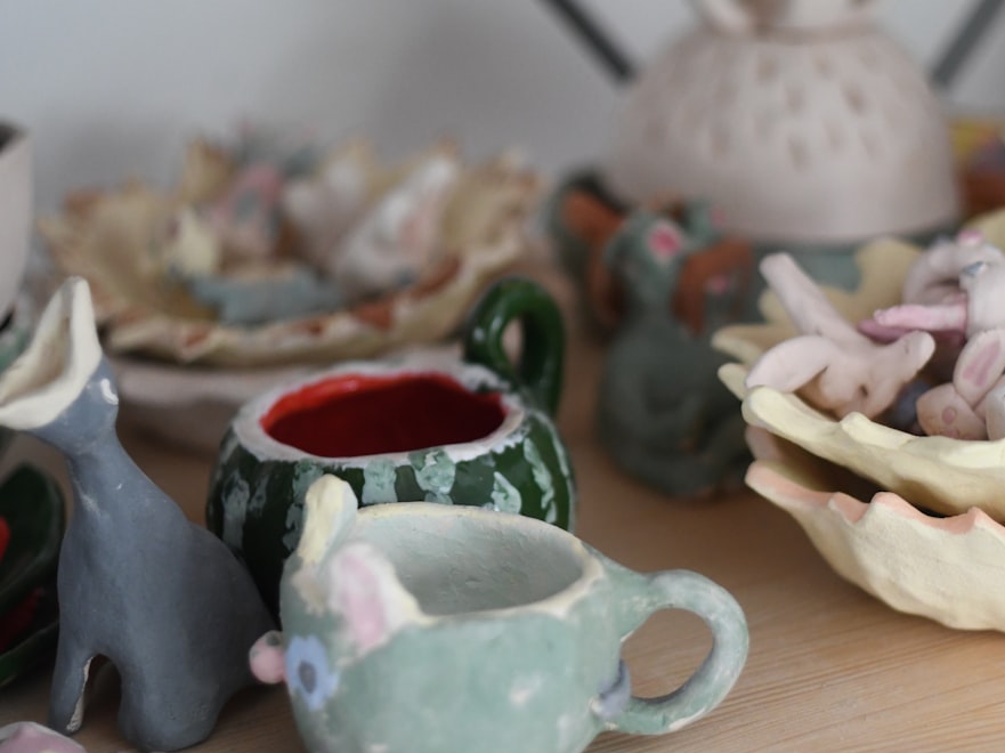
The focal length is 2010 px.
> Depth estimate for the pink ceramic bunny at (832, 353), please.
It's about 56.0 centimetres away.
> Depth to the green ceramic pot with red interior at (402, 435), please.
60.9 centimetres from the camera.
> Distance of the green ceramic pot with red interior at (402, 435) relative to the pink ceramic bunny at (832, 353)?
I get 13.7 centimetres.
